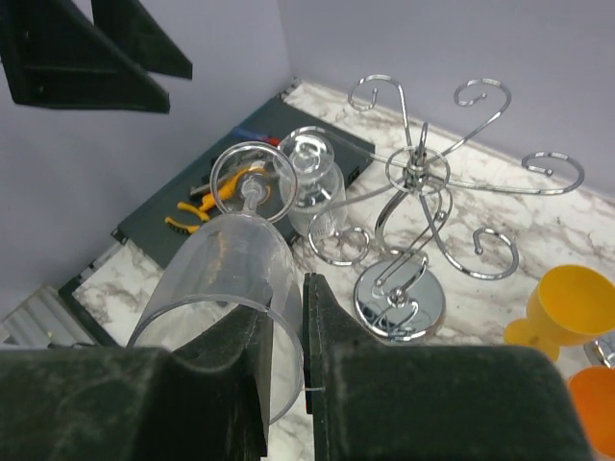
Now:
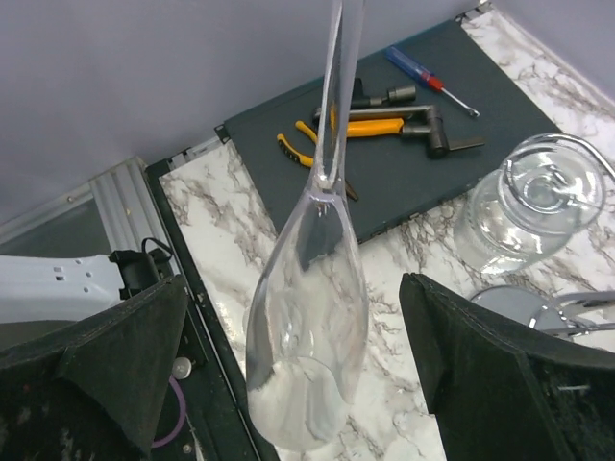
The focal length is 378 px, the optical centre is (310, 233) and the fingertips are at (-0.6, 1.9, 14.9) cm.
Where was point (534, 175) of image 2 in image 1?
[296, 155]
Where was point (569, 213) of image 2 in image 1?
[320, 167]
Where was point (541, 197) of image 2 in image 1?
[303, 165]
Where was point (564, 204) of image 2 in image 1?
[316, 161]
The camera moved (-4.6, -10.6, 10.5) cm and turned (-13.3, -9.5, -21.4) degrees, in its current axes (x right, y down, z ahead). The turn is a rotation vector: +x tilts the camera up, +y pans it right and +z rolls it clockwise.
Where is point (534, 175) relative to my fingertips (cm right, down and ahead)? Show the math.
In image 1: (296, 155)
Lens distortion: small
Corrected for the turn = (296, 155) rotated by (13.3, 9.5, 21.4) degrees = (409, 70)
Disparity in x = 409 - 534 = -125 px
Pixels from centre = 409 - 310 = 99 px
Depth = (focal length * move right - pixels from centre * move ahead) / disparity = (378 * (-4.6) - 99 * 10.5) / (-125) = (-1738.8 - 1039.5) / (-125) = -2778.3 / (-125) = 22.2 cm
Right of the camera: about 13.3 cm
Down from the camera: about -3.5 cm
From the fingertips = (right, down, depth) - fingertips = (13.3, -3.5, 22.2) - (-0.6, 1.9, 14.9) = (13.9, -5.4, 7.3) cm
Between the fingers? no
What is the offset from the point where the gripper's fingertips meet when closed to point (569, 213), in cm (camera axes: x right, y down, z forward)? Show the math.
In image 1: (320, 167)
Lens distortion: small
Corrected for the turn = (320, 167) rotated by (13.3, 9.5, 21.4) degrees = (429, 92)
Disparity in x = 429 - 569 = -140 px
Pixels from centre = 429 - 310 = 119 px
Depth = (focal length * move right - pixels from centre * move ahead) / disparity = (378 * (-4.6) - 119 * 10.5) / (-140) = (-1738.8 - 1249.5) / (-140) = -2988.3 / (-140) = 21.3 cm
Right of the camera: about 14.8 cm
Down from the camera: about -1.1 cm
From the fingertips = (right, down, depth) - fingertips = (14.8, -1.1, 21.3) - (-0.6, 1.9, 14.9) = (15.4, -3.0, 6.4) cm
Between the fingers? no
